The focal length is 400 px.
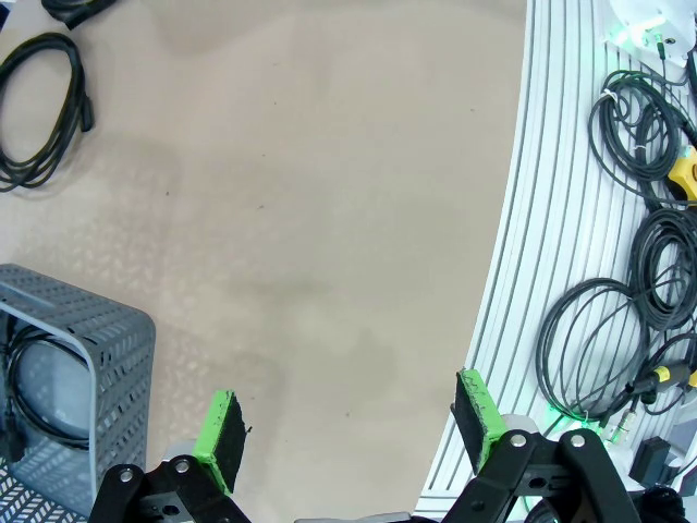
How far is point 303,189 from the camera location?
0.319m

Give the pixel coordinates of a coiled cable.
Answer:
[27,393]

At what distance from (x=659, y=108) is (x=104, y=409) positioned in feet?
2.715

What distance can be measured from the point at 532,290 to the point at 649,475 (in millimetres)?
531

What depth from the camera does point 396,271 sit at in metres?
0.332

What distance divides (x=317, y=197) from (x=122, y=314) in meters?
0.190

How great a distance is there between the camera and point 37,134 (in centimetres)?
29.0

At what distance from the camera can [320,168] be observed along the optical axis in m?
0.319

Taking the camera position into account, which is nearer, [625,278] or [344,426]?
[344,426]

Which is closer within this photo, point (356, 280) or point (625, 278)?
point (356, 280)

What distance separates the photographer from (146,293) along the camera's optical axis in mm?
315

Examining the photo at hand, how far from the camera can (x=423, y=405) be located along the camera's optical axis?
0.345 m

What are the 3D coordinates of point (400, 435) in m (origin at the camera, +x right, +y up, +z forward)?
(0.051, -0.161, 0.346)

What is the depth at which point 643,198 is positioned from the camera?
19.70 inches

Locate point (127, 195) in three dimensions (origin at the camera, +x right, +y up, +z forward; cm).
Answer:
(-19.2, 6.1, 30.6)

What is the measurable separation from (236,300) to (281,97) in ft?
0.578

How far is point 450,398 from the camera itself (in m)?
0.347
